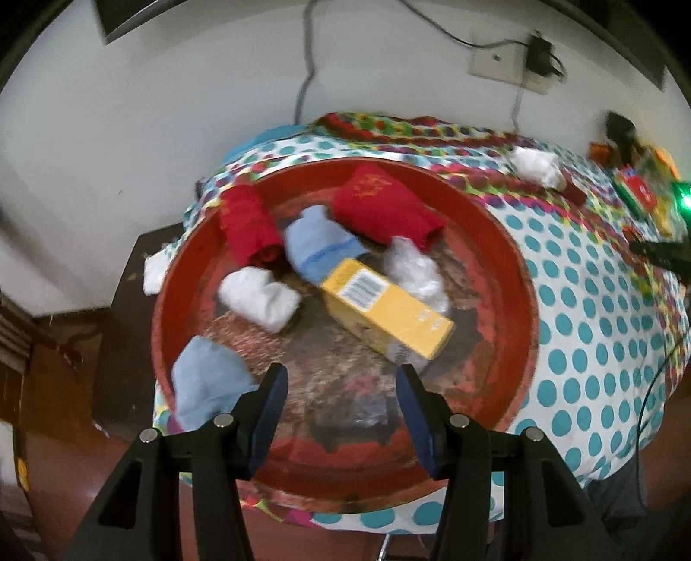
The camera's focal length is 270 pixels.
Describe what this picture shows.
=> A black two-fingered gripper is held over a round red tray holding several bundled cloths, a yellow box and some clear plastic, on a table with a polka-dot cloth.
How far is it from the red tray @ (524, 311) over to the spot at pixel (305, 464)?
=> Estimated: 0.204 m.
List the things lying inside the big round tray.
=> folded cloths, a small box, a crumpled clear plastic bag
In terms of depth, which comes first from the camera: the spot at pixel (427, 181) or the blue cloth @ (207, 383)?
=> Should be the blue cloth @ (207, 383).
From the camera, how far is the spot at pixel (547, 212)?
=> 0.265 m.
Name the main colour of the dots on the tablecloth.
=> teal
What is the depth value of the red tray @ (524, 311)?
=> 0.174 m from the camera.
